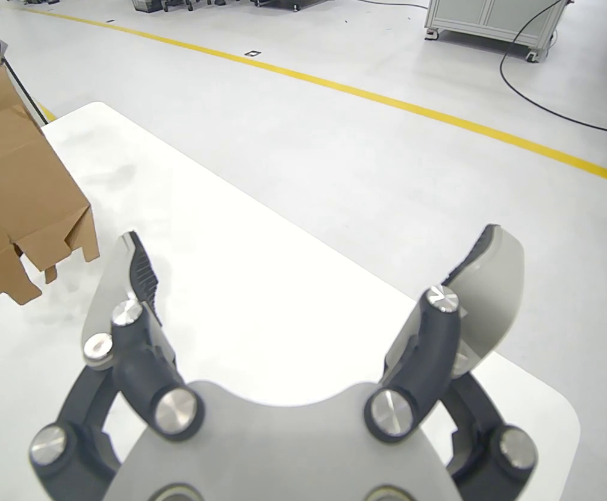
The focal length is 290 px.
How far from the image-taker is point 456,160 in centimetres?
137.0

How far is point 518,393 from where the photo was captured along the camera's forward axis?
27.5 cm

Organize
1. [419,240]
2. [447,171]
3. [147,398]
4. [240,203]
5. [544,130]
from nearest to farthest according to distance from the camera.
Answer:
1. [147,398]
2. [240,203]
3. [419,240]
4. [447,171]
5. [544,130]

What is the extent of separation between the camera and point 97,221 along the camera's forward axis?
0.421 metres

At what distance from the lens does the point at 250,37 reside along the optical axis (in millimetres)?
2335

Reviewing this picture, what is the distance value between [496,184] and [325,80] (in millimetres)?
1293

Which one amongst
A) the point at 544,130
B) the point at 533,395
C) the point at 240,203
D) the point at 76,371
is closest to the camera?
the point at 533,395

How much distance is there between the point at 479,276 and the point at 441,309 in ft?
0.052

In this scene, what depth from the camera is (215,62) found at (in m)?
2.069

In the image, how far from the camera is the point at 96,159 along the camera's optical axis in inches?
19.61

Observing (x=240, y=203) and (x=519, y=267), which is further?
(x=240, y=203)

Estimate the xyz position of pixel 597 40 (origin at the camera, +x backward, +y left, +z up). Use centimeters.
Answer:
(-235.5, -294.9, 205.3)

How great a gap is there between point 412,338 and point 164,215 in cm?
42.8

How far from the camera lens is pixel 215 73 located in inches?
76.96

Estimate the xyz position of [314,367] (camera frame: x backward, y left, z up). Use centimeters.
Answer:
(-30.3, -1.0, -11.6)

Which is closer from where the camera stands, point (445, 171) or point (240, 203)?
point (240, 203)

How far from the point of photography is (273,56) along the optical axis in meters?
2.116

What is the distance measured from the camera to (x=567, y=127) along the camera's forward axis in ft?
4.966

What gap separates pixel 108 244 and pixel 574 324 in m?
1.272

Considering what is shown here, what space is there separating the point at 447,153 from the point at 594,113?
3.861 feet

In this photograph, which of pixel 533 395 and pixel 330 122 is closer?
pixel 533 395

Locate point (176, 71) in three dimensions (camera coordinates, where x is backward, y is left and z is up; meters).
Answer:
(-1.975, 0.977, 1.350)

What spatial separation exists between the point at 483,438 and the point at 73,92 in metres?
2.664
